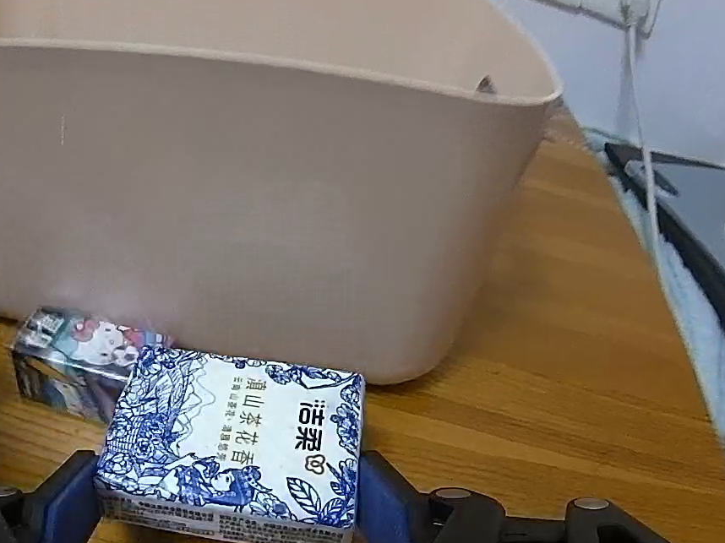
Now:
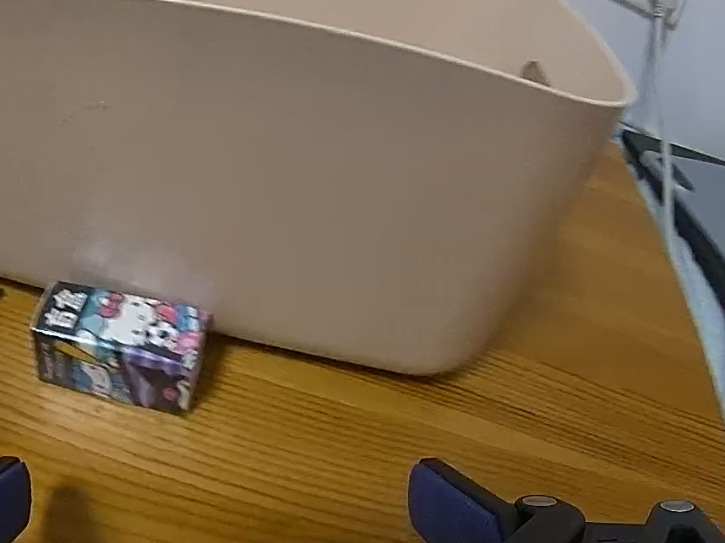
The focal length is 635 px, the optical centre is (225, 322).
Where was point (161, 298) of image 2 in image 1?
[131, 324]
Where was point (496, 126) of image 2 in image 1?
[420, 133]
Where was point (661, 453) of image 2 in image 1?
[641, 447]
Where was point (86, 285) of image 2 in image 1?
[63, 310]
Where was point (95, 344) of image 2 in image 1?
[66, 363]
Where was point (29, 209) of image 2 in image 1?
[8, 246]
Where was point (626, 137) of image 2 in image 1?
[609, 149]
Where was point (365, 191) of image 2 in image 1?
[306, 207]
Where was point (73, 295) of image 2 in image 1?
[50, 318]
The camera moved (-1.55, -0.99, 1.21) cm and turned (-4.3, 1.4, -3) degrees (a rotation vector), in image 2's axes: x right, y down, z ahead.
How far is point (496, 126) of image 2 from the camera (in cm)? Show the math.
In image 1: (420, 133)
Lens distortion: too large to triangulate
Depth ≈ 13.4 cm
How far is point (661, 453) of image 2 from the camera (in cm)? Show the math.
In image 1: (641, 447)
Lens distortion: too large to triangulate
Depth ≈ 20.9 cm
